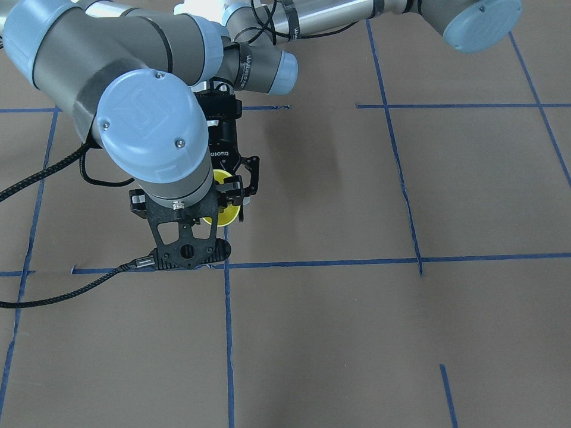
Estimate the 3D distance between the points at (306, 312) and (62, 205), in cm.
55.9
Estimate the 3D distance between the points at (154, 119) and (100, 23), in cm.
12.3
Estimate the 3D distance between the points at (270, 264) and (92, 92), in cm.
58.4
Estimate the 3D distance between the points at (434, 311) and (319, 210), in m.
0.307
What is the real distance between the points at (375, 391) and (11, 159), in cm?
90.1
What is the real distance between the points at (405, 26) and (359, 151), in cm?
44.4
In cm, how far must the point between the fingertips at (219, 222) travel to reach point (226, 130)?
14.4
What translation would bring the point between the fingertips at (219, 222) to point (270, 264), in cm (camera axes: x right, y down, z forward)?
8.9, 9.0, 19.1
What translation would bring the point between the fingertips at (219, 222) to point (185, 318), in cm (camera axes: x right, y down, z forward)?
-7.6, 18.7, 13.7
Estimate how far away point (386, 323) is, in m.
0.805
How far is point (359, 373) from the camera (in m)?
0.760
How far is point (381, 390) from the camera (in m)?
0.752
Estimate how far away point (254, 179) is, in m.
0.653
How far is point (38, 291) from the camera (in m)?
0.797
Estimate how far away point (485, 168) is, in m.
0.963
